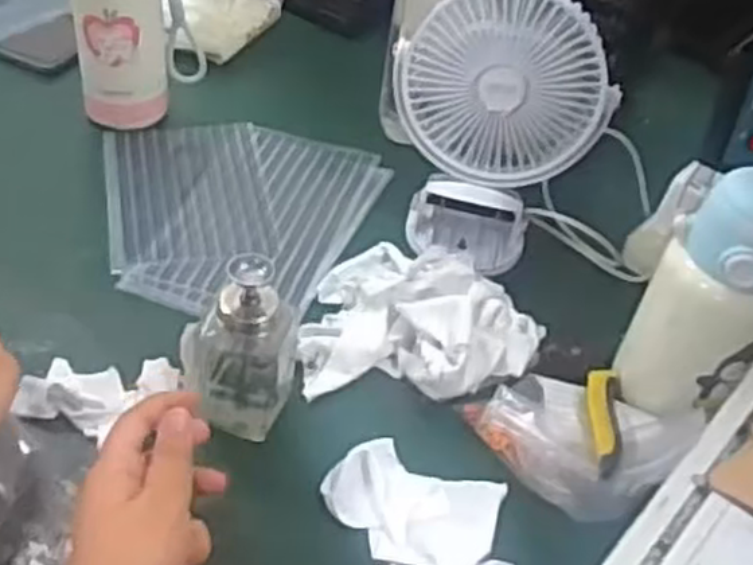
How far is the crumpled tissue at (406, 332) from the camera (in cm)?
67.7
